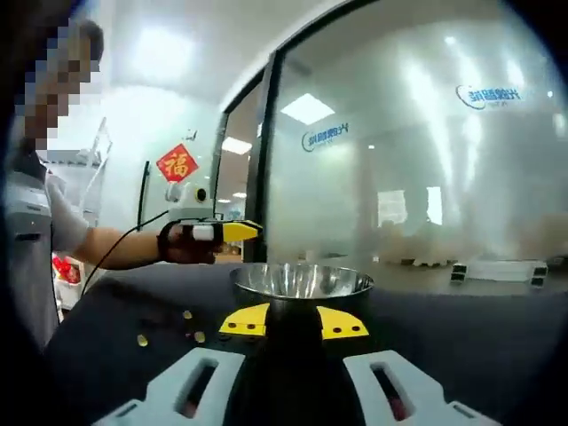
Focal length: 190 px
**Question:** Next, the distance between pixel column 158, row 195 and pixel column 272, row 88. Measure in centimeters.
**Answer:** ~143.5cm

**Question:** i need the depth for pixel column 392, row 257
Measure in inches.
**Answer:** The camera is 19.3in from pixel column 392, row 257.

